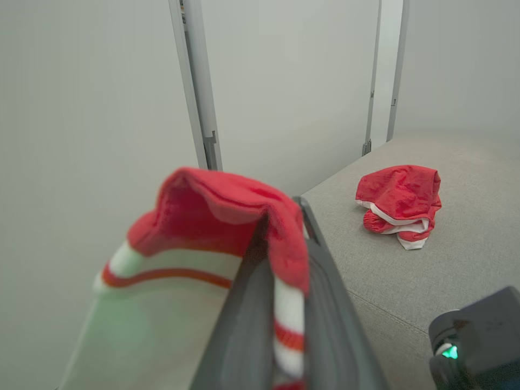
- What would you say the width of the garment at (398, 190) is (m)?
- approximately 0.141 m
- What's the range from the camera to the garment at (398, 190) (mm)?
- approximately 474 mm
